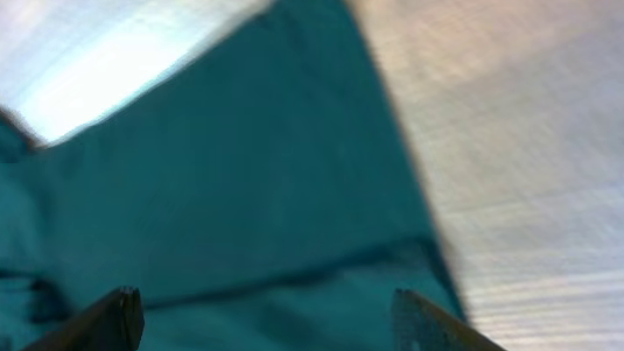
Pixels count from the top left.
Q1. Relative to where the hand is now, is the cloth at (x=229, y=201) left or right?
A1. Left

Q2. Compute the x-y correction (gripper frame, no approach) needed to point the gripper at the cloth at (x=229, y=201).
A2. Left: 1.1 in, then down: 2.8 in

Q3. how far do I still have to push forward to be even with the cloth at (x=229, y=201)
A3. About 7.1 in

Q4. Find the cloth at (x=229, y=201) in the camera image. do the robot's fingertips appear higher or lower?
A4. Lower

